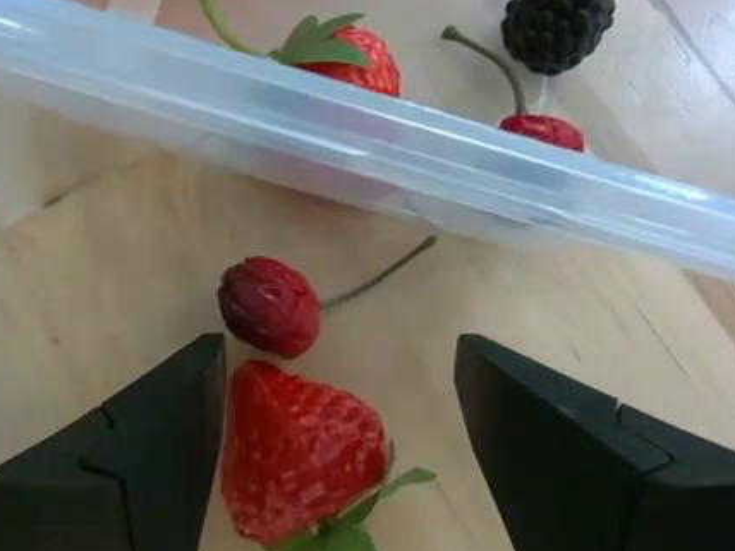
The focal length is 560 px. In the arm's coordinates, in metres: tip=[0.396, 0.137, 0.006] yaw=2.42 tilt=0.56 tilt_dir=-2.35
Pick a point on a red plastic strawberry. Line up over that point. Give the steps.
Red plastic strawberry: at (297, 450)
Going straight down, the gripper lands at: (346, 363)
Gap right in the image ≈ -0.011 m
Gap up in the image ≈ -0.016 m
Image right, in the arm's axes = (cos(yaw), sin(yaw)) = (cos(2.42), sin(2.42)) = (-0.751, 0.661)
Image up, in the arm's axes = (-sin(yaw), cos(yaw)) = (-0.661, -0.751)
Move = gap right × image right + gap up × image up = -0.011 × (-0.751, 0.661) + (-0.016) × (-0.661, -0.751) = (0.019, 0.005) m
Goal = tip + move = (0.396, 0.137) + (0.019, 0.005) = (0.415, 0.142) m
Distance to move = √(0.019² + 0.005²) = 0.01965 m
Lined up before moving (within 0.02 m)? 0.01965 < 0.02, so yes
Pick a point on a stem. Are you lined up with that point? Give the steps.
Stem: at (378, 278)
Going straight down, the gripper lands at: (346, 363)
Gap right in the image ≈ 0.008 m
Gap up in the image ≈ 0.019 m
Image right, in the arm's axes = (cos(yaw), sin(yaw)) = (cos(2.42), sin(2.42)) = (-0.751, 0.661)
Image up, in the arm's axes = (-sin(yaw), cos(yaw)) = (-0.661, -0.751)
Move = gap right × image right + gap up × image up = 0.008 × (-0.751, 0.661) + 0.019 × (-0.661, -0.751) = (-0.019, -0.009) m
Goal = tip + move = (0.396, 0.137) + (-0.019, -0.009) = (0.377, 0.128) m
Distance to move = √((-0.019)² + (-0.009)²) = 0.021 m
Lined up (within 0.02 m)? 0.021 ≥ 0.02, so no
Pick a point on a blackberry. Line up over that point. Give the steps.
Blackberry: at (562, 12)
Going straight down, the gripper lands at: (346, 363)
Gap right in the image ≈ 0.048 m
Gap up in the image ≈ 0.077 m
Image right, in the arm's axes = (cos(yaw), sin(yaw)) = (cos(2.42), sin(2.42)) = (-0.751, 0.661)
Image up, in the arm's axes = (-sin(yaw), cos(yaw)) = (-0.661, -0.751)
Move = gap right × image right + gap up × image up = 0.048 × (-0.751, 0.661) + 0.077 × (-0.661, -0.751) = (-0.087, -0.026) m
Goal = tip + move = (0.396, 0.137) + (-0.087, -0.026) = (0.309, 0.111) m
Distance to move = √((-0.087)² + (-0.026)²) = 0.091 m
Lined up before moving (within 0.02 m)? 0.091 ≥ 0.02, so no
